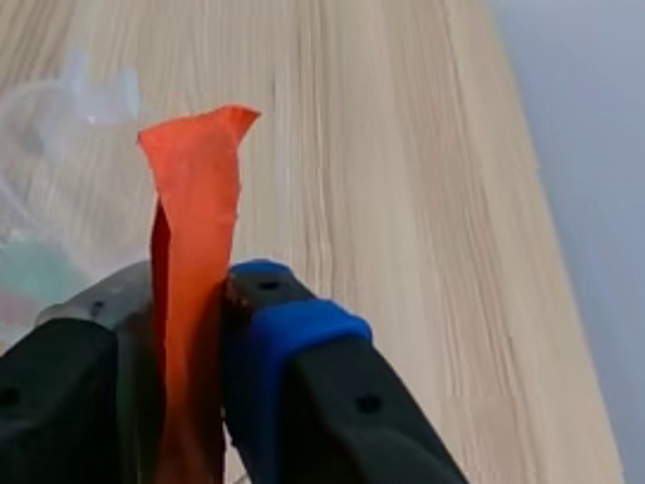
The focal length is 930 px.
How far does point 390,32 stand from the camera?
0.773m

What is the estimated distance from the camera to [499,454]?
0.530 meters

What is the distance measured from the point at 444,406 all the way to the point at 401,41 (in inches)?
14.01

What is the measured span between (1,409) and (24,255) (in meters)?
0.348

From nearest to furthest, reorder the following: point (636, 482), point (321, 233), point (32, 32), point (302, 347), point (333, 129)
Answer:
point (302, 347) < point (32, 32) < point (321, 233) < point (333, 129) < point (636, 482)

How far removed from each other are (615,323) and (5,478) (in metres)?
0.994

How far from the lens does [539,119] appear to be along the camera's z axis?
953mm

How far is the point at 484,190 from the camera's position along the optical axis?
2.310 ft

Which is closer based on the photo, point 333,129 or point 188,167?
point 188,167

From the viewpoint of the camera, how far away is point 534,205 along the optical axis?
2.418 feet

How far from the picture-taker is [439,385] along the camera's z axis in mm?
538

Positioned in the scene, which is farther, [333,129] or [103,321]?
[333,129]

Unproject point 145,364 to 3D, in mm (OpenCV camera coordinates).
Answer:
(-21, 15, 110)

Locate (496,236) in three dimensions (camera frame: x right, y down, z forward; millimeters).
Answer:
(125, -4, 674)

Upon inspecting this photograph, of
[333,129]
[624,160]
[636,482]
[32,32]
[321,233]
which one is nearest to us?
[32,32]

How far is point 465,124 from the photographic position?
753 mm

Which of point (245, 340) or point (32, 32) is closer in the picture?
point (245, 340)

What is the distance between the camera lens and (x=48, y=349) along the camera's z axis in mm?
99

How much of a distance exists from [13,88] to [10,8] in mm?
66

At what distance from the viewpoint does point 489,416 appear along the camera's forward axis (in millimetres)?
547

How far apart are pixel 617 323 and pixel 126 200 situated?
0.682 m

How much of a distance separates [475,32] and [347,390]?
2.690ft

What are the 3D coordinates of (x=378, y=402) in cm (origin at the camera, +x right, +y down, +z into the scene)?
(0.5, 1.6, 9.2)
